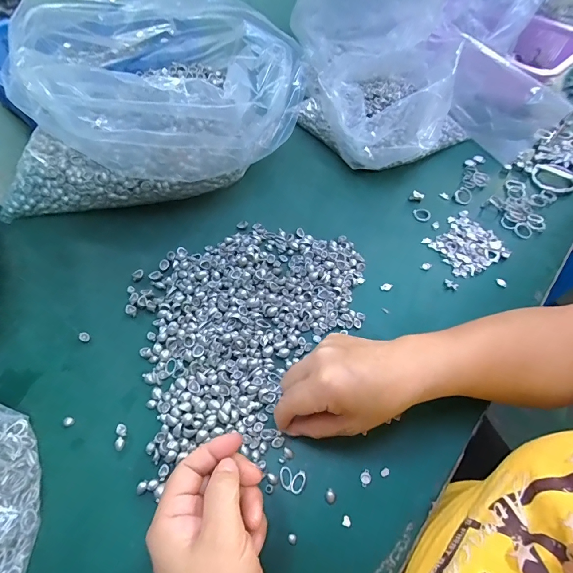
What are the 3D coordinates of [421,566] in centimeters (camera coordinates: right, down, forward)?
(8.6, 17.9, 22.7)

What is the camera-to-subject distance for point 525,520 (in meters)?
0.206

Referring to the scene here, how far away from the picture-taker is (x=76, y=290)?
37.5 cm

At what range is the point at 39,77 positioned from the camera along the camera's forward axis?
1.037ft

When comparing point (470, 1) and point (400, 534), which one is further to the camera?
point (470, 1)

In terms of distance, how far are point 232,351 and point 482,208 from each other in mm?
383

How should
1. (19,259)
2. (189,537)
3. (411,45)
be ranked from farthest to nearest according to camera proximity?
1. (411,45)
2. (19,259)
3. (189,537)

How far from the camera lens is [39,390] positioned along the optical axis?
0.313 meters

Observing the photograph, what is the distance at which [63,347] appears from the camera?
33.8cm

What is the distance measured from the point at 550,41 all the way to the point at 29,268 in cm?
86.3

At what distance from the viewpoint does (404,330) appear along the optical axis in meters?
0.372

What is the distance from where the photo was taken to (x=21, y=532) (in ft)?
0.820

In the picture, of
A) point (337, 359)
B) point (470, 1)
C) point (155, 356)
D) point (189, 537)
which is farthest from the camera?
point (470, 1)

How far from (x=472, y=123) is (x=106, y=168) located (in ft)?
1.776

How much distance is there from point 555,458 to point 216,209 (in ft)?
1.355

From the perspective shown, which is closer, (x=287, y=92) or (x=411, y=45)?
(x=287, y=92)

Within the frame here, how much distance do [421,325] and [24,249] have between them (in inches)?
17.65

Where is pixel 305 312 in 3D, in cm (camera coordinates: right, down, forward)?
(1.9, 2.7, 37.0)

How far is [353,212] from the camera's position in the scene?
1.560 ft

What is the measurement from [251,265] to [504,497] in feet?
0.970

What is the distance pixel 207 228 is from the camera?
45.0 cm

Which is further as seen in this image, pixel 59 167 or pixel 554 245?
pixel 554 245

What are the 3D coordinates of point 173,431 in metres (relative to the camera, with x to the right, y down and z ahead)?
(-0.095, 0.122, 0.297)
